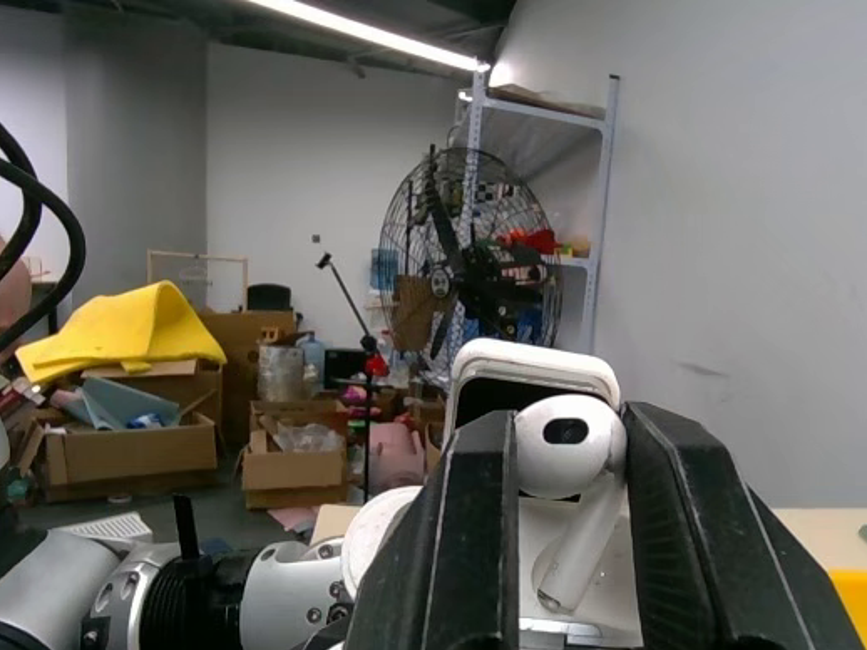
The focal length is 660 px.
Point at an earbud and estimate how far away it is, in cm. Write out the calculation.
Location: (569, 436)
Edges: (570, 396), (570, 610)
Size in pixels = 610 - 396 = 214 px
Real size ≈ 3.4 cm
Distance = focal length * real size / size in pixels = 660 * 3.4 / 214 = 10.5 cm
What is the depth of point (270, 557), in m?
0.261
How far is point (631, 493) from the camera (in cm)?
9.4
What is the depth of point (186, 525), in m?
0.271
